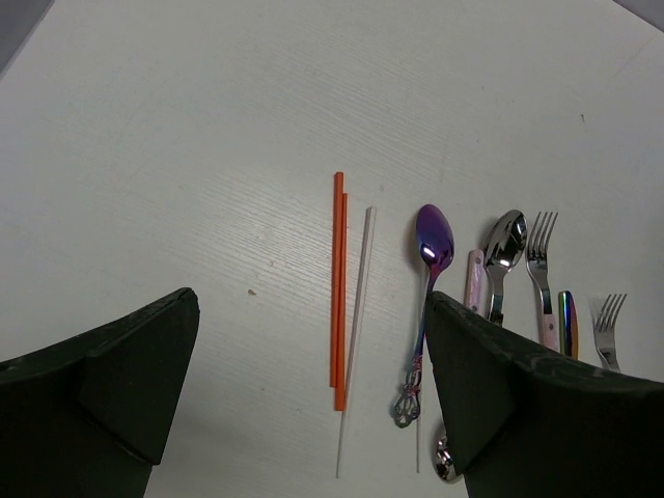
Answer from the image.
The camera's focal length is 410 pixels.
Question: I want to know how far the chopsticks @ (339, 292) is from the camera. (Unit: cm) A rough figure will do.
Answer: 36 centimetres

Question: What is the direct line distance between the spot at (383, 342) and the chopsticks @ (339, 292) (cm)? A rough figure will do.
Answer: 6 centimetres

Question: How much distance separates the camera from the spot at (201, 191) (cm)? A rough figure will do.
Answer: 34 centimetres

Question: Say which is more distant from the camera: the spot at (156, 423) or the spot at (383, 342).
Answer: the spot at (383, 342)

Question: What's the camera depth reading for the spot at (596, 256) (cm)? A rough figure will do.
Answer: 42 centimetres

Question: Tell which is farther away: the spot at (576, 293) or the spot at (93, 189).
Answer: the spot at (576, 293)

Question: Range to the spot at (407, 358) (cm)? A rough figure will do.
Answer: 36 centimetres

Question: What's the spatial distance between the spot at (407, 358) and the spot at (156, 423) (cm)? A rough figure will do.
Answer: 28 centimetres

